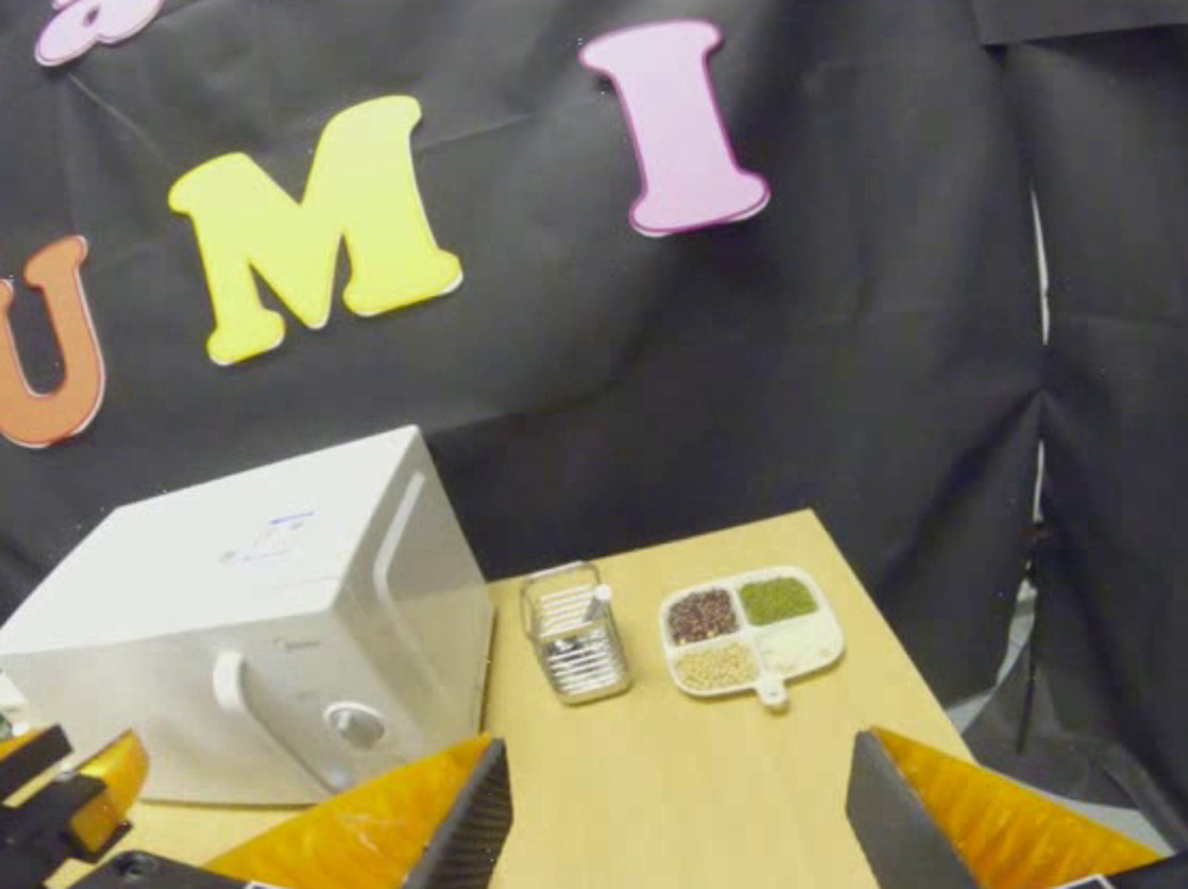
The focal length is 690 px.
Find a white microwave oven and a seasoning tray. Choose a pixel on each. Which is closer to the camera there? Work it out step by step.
White microwave oven: at (261, 621), depth ≈ 36.9 cm
Seasoning tray: at (753, 632), depth ≈ 60.8 cm
Comparison: 36.9 < 60.8
Closer to the camera: white microwave oven
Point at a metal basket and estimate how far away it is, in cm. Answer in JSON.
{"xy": [564, 595], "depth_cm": 63.4}
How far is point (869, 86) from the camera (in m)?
0.723
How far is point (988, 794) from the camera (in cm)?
10.3
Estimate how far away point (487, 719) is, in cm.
57.9
